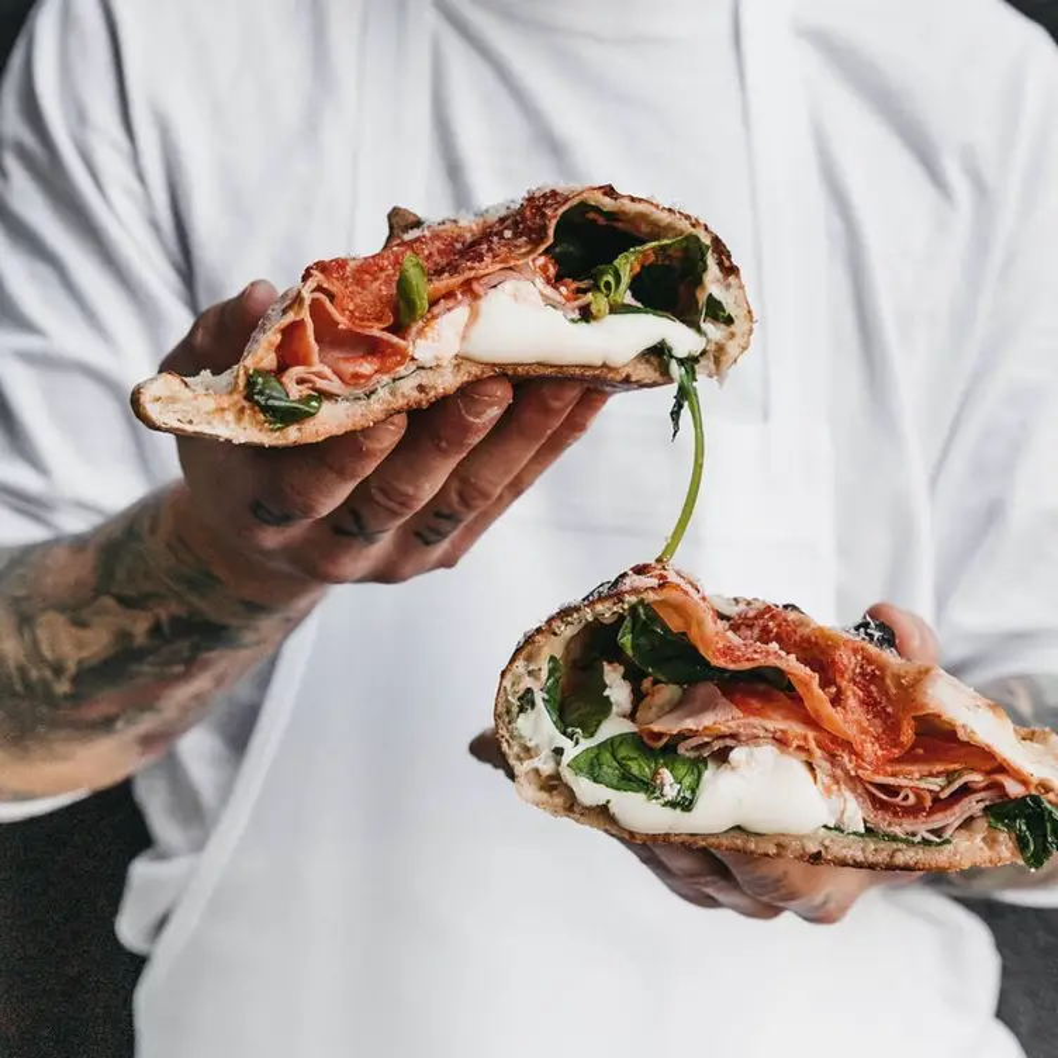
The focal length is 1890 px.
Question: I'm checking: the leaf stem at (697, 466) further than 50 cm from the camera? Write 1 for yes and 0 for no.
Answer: 1

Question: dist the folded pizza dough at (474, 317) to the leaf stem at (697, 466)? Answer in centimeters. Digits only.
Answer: 10.9

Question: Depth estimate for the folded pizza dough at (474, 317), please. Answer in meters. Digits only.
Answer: 0.580

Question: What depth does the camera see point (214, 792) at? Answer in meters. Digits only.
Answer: 0.819

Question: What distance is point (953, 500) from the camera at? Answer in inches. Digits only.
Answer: 33.5

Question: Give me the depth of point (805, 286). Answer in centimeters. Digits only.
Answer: 84.1

